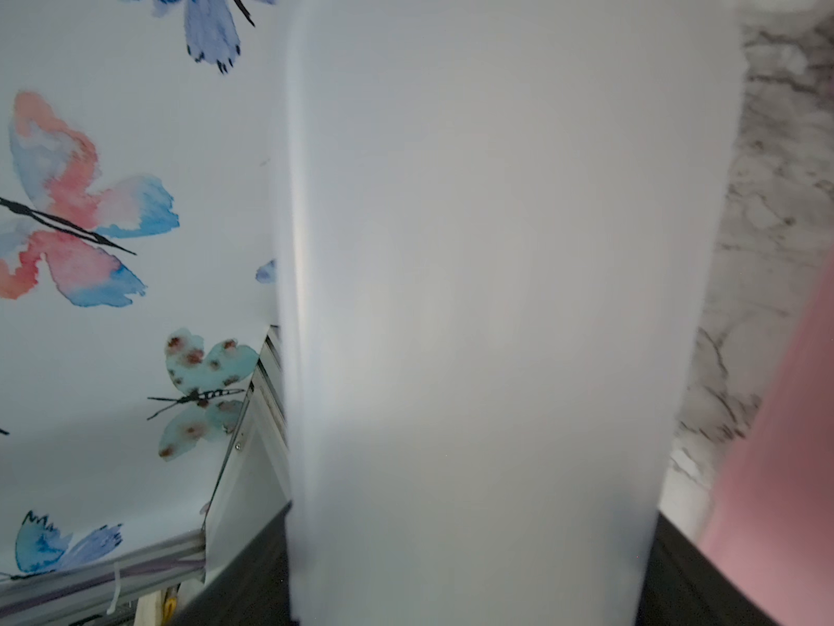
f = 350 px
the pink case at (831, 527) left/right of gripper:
Right.
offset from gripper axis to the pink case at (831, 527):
Right: 132 millimeters / down: 32 millimeters.
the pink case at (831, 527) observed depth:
124 millimeters.
